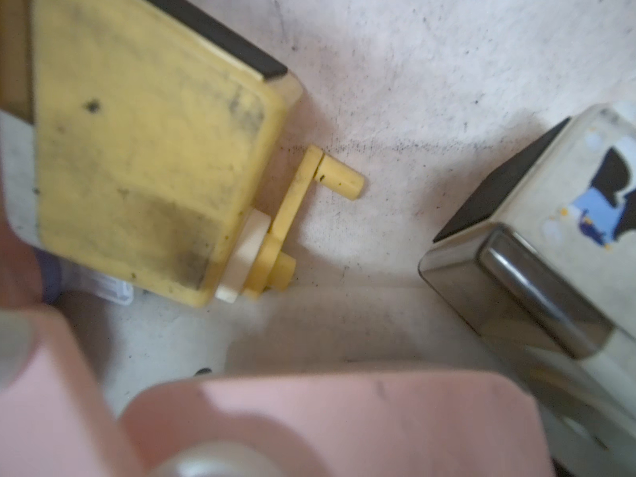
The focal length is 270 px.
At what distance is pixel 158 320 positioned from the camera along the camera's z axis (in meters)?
0.112

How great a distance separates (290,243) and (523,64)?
10.4 cm

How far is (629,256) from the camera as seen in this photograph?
0.061 metres

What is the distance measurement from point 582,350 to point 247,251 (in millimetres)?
93

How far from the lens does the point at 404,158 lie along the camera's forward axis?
104mm

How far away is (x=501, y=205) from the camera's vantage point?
0.226ft

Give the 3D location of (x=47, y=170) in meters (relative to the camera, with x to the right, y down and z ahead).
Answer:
(-0.069, -0.016, 0.071)

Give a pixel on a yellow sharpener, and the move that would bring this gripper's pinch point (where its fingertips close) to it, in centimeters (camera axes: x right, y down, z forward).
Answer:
(148, 158), offset (-4.7, -6.8, -2.7)

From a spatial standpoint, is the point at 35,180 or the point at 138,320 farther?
the point at 138,320

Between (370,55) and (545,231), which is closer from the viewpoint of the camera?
(545,231)

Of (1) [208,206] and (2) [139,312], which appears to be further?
(2) [139,312]

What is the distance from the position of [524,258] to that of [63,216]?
122 millimetres

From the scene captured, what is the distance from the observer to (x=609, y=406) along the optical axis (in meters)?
0.060

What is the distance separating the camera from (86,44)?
2.27 inches

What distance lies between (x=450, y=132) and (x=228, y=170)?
0.266 feet

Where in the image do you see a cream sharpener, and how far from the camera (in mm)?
(592, 255), 62 mm

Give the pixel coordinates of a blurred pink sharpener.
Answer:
(343, 422)

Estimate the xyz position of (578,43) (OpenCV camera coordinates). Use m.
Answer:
(0.089, -0.062, 0.086)

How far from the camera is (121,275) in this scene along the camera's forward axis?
0.086 m

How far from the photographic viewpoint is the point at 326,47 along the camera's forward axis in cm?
9.0
